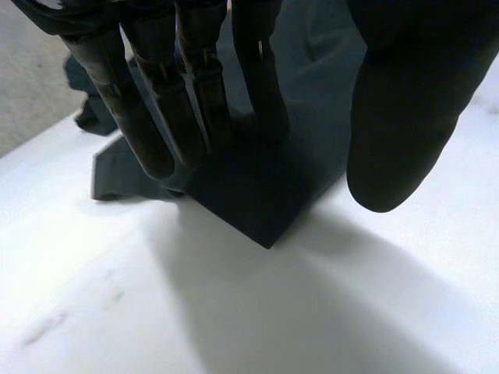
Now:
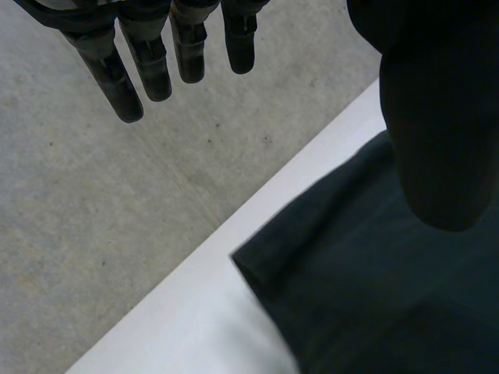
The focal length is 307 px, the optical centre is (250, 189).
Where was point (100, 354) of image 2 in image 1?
[39, 141]
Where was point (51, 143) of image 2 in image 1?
out of view
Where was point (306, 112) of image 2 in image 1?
out of view
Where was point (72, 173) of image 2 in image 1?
out of view
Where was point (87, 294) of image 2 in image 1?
[23, 92]
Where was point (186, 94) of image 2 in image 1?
out of view
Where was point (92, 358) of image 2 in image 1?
[30, 145]
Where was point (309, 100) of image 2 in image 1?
out of view
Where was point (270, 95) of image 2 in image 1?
out of view
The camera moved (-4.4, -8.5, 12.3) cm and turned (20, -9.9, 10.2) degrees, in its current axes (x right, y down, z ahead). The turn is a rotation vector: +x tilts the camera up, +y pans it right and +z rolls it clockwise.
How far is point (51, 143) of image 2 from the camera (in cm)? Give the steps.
In image 1: out of view, so can't triangulate
Estimated depth ~ 52.6 cm
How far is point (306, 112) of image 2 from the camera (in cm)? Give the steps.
In image 1: out of view, so can't triangulate
Estimated depth ~ 75.9 cm
